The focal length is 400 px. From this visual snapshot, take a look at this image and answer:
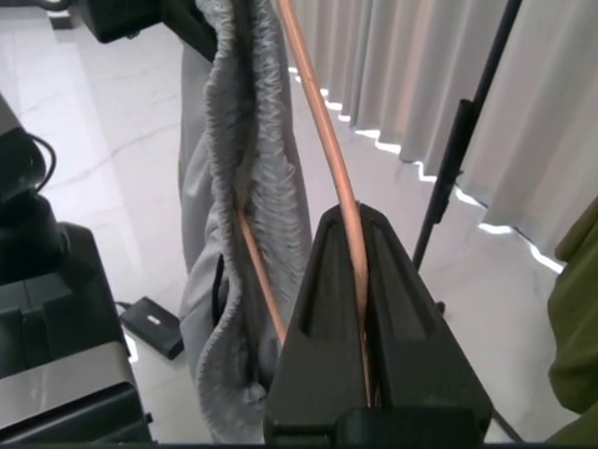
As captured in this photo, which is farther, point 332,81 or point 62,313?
point 332,81

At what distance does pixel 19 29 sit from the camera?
3.063 meters

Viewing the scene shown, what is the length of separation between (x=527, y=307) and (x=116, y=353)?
52.38 inches

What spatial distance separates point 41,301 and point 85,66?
268.4cm

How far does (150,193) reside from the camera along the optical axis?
5.501 ft

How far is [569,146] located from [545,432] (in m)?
0.882

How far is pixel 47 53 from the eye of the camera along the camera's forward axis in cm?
274.8

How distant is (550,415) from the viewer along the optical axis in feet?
3.404

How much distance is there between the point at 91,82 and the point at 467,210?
88.42 inches

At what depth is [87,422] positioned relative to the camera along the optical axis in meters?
0.372

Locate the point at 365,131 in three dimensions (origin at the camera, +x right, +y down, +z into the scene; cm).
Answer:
(36.6, -50.8, 217.1)

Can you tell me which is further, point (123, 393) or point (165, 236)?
point (165, 236)

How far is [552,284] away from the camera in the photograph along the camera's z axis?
1.406 metres

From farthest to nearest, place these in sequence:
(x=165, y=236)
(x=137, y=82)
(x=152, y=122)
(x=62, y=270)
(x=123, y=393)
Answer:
(x=137, y=82)
(x=152, y=122)
(x=165, y=236)
(x=62, y=270)
(x=123, y=393)

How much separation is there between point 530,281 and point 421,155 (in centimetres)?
77.1

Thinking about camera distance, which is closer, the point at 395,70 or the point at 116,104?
the point at 395,70

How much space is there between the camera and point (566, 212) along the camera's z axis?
135.9 centimetres

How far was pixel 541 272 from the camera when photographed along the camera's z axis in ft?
4.754

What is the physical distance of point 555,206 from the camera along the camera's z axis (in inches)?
55.06

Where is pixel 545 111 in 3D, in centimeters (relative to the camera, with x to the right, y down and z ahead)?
(81.7, -37.5, 128.3)

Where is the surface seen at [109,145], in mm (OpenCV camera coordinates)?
(-895, -377, 1935)

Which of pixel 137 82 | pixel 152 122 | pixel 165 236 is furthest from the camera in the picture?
pixel 137 82

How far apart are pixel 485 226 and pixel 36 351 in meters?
1.608
